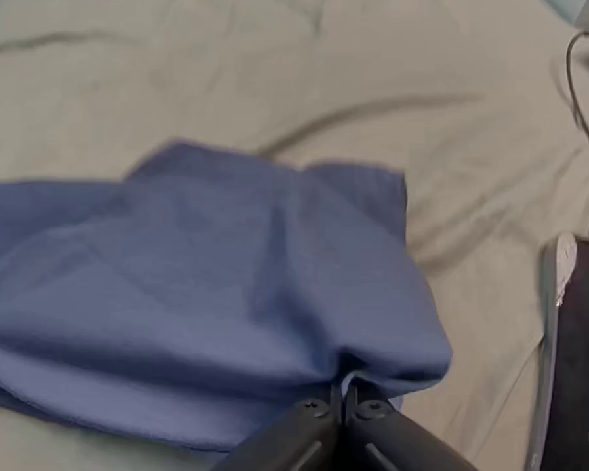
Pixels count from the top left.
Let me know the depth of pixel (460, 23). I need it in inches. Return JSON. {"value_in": 12.0}
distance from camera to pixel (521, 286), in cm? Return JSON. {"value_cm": 19.2}
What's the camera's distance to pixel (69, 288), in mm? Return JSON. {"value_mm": 169}
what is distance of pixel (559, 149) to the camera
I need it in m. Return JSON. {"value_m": 0.235}
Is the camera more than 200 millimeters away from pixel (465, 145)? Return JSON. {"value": true}
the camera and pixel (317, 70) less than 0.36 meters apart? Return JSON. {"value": true}
